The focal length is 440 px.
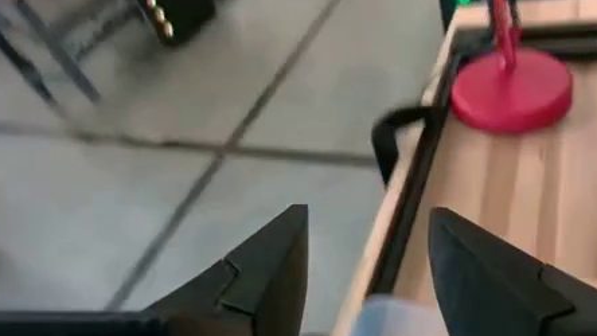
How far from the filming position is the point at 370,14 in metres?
2.899

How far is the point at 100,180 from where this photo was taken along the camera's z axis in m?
2.470

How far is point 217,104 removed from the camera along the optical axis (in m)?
2.687

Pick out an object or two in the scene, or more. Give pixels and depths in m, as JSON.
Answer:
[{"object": "red desk lamp", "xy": [516, 84], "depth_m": 0.543}]

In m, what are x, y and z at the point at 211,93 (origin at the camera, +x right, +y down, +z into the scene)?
(-0.545, -0.476, 2.812)

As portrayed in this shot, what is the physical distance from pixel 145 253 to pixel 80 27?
224.4cm

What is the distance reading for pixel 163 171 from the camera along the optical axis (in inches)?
92.73

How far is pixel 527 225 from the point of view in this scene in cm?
43.1

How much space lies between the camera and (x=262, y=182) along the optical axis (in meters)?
2.032

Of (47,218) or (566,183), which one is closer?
(566,183)

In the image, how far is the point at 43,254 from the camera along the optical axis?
2147 mm

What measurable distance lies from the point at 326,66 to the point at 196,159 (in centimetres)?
93.2

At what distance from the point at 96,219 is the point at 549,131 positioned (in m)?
2.168

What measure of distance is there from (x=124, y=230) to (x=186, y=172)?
1.319ft

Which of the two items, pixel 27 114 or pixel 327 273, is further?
pixel 27 114

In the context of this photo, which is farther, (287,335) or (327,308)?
(327,308)

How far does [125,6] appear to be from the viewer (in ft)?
11.730

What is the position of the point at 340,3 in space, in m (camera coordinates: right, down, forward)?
(0.315, -1.216, 3.172)
